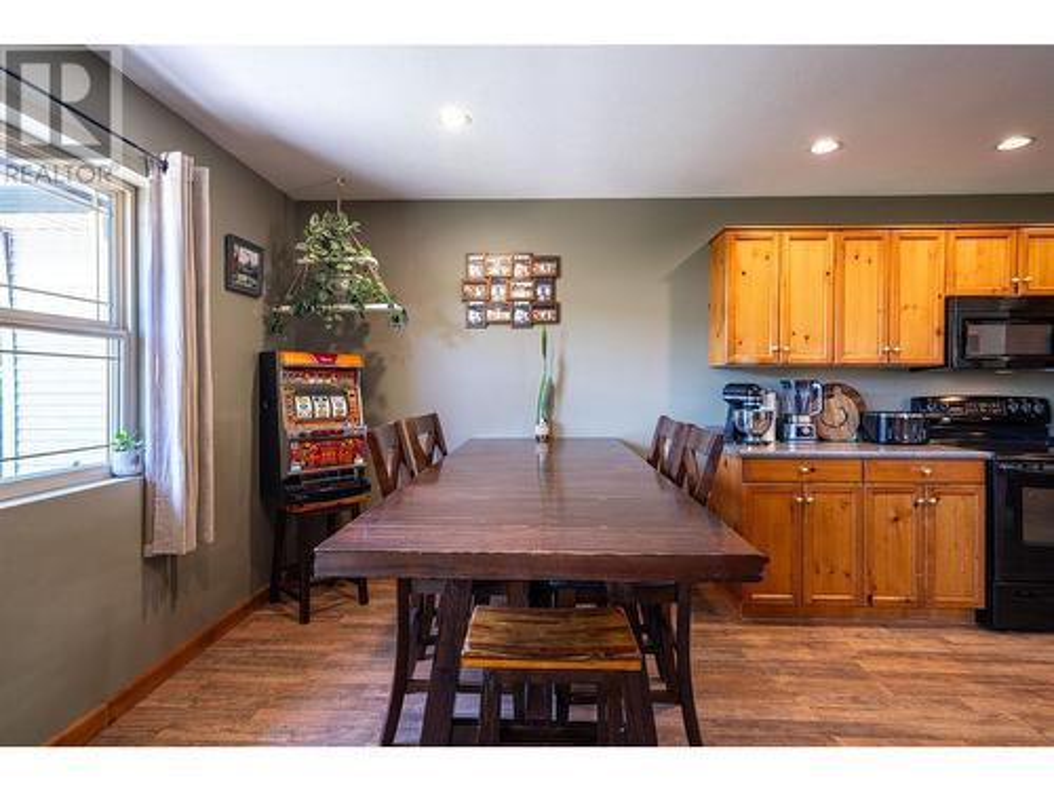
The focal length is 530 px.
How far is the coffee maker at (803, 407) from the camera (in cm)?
325.2
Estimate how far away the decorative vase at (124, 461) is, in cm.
200.8
